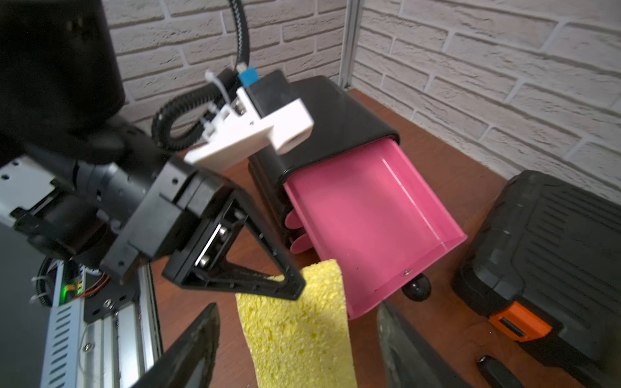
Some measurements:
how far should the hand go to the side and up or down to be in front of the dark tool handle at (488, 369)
228 mm to the right, then 211 mm down
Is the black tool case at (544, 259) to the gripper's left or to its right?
right
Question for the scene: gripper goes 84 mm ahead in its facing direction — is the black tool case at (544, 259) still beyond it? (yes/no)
yes
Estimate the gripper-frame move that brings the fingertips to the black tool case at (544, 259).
318 mm to the right, then 114 mm down, then 156 mm forward
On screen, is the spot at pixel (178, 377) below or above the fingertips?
below
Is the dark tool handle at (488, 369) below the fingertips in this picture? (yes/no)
yes
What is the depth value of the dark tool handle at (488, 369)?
about 263 mm
